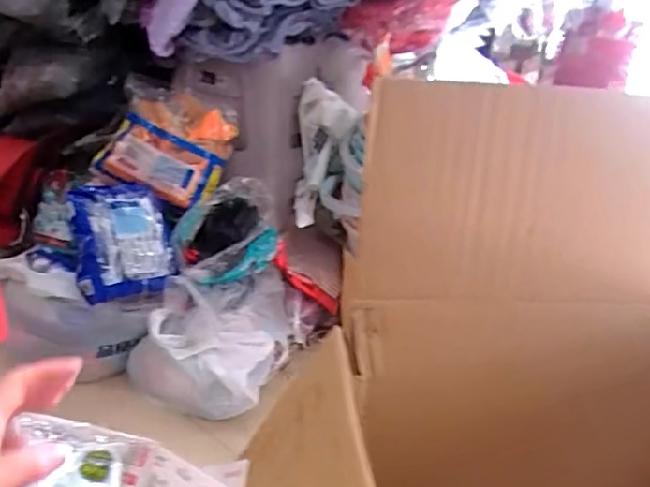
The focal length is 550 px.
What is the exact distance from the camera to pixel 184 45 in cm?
111.9

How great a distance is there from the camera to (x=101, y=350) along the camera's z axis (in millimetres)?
1077

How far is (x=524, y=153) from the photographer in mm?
529

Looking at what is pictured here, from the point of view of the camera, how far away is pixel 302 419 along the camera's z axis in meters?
0.500

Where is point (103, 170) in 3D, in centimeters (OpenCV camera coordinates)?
(-46.2, -15.1, 114.6)

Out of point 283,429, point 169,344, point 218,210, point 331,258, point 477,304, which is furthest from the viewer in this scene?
point 331,258

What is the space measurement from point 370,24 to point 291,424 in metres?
1.047

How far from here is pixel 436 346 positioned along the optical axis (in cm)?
58.5

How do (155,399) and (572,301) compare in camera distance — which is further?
(155,399)

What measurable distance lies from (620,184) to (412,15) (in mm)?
812

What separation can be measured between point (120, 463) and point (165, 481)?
70 millimetres

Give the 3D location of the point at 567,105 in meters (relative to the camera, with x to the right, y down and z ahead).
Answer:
(0.225, -0.129, 0.511)

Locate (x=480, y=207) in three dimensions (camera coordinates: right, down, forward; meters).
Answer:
(0.154, -0.036, 0.546)

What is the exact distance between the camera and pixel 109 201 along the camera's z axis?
1.050 meters

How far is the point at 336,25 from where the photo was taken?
4.241ft

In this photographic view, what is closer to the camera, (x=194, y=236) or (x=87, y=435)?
(x=87, y=435)

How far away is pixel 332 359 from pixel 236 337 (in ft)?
2.024

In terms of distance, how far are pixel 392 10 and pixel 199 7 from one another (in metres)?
0.468

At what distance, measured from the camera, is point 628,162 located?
53.5 centimetres

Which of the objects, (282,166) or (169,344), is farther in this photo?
(282,166)

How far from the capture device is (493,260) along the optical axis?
56.3 cm

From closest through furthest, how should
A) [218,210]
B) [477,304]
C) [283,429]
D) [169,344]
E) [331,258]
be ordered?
[283,429] < [477,304] < [169,344] < [218,210] < [331,258]

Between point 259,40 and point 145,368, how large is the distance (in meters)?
0.700
